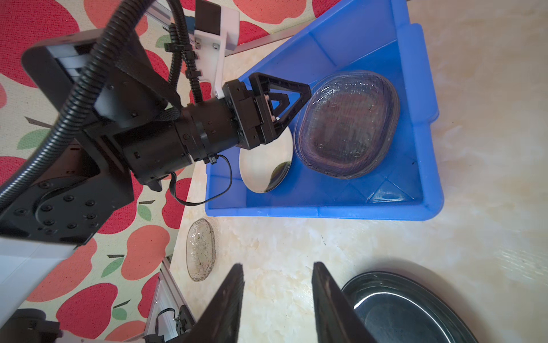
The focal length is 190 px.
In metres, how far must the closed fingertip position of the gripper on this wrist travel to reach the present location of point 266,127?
0.138

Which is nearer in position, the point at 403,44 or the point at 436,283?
the point at 403,44

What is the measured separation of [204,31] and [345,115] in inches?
8.30

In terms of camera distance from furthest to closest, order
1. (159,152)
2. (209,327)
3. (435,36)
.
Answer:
(435,36)
(159,152)
(209,327)

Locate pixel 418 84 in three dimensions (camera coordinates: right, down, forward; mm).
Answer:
(124, -65, 168)

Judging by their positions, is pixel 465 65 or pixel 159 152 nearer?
pixel 159 152

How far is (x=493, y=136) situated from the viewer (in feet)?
0.657

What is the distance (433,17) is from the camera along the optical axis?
254 mm

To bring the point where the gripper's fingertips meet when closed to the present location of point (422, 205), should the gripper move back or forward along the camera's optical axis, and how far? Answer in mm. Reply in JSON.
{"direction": "forward", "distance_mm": 59}

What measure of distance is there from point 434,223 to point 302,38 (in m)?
0.279

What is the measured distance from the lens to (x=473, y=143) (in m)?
0.210

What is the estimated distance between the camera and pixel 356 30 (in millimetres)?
261

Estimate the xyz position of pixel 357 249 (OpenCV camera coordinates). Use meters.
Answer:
(0.115, 0.112, 0.272)

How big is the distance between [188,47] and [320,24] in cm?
17.2

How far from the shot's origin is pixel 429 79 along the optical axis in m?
0.163

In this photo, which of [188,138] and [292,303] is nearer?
[188,138]

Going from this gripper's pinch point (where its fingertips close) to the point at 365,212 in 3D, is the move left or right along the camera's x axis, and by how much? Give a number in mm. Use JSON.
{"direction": "right", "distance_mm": 85}

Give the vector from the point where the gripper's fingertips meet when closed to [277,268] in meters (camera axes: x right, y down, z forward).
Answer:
(0.003, 0.132, 0.264)

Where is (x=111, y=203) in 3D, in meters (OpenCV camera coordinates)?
(-0.142, 0.032, 0.164)

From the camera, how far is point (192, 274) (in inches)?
21.33

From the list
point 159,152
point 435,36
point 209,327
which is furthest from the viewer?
point 435,36

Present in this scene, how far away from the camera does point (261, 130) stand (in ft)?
0.660

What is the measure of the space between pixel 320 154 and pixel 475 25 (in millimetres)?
229

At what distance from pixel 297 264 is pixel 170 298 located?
21.52 inches

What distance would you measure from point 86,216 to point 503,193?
0.384m

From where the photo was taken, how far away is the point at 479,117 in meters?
0.210

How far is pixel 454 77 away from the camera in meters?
0.229
